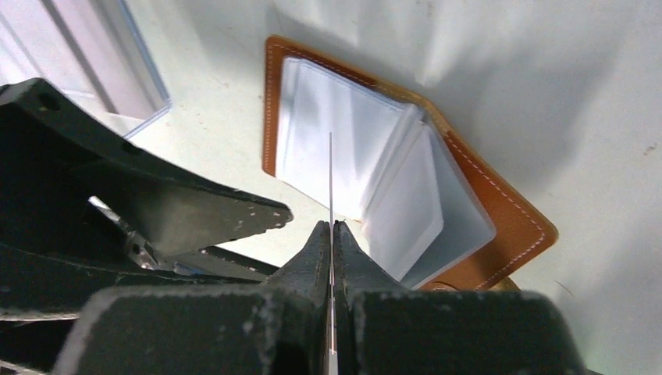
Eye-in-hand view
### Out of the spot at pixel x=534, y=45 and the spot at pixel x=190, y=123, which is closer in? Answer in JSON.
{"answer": "spot at pixel x=534, y=45"}

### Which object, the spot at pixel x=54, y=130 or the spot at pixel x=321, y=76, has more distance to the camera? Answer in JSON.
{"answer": "spot at pixel x=321, y=76"}

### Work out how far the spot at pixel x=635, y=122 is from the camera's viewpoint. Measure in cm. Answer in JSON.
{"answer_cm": 12.2}

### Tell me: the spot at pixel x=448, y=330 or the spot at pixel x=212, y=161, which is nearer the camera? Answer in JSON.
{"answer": "spot at pixel x=448, y=330"}

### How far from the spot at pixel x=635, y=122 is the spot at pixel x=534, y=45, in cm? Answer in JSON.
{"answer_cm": 4.7}

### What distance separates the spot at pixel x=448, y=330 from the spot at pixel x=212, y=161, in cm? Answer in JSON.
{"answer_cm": 26.3}

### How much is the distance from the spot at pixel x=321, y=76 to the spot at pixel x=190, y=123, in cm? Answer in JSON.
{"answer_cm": 13.4}

